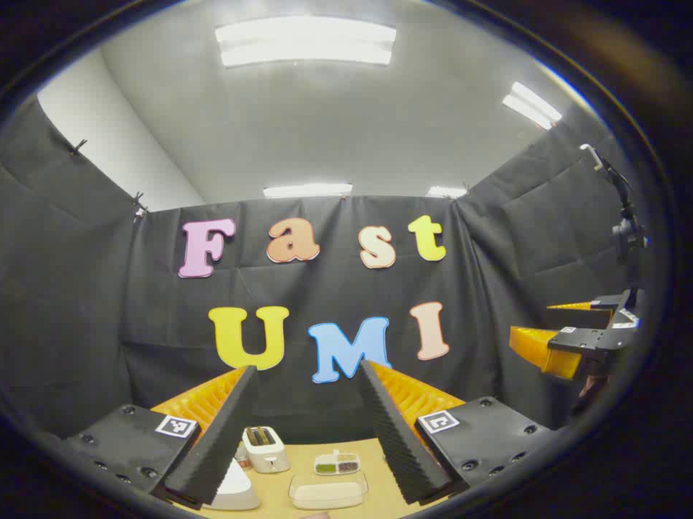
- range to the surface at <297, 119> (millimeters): 2004
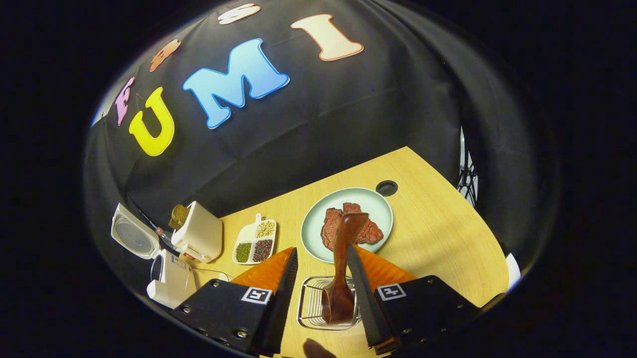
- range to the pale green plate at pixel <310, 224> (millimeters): 354
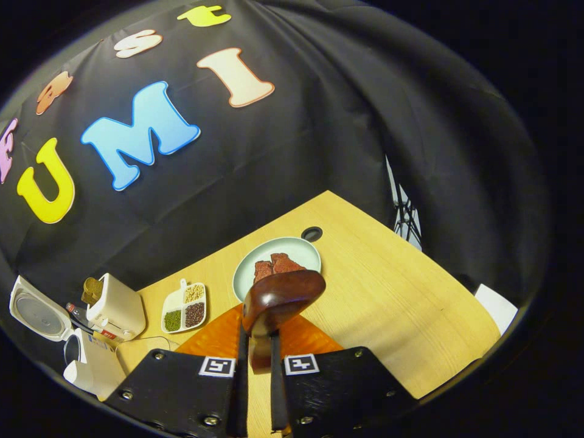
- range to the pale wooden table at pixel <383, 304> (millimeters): 275
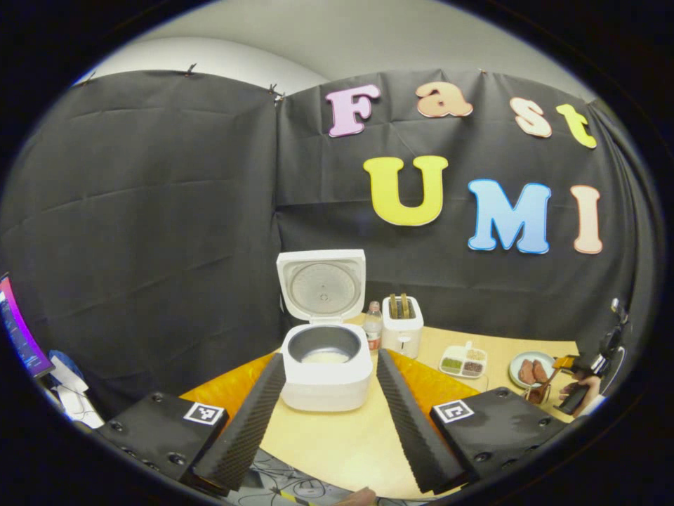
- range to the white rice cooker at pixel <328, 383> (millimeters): 436
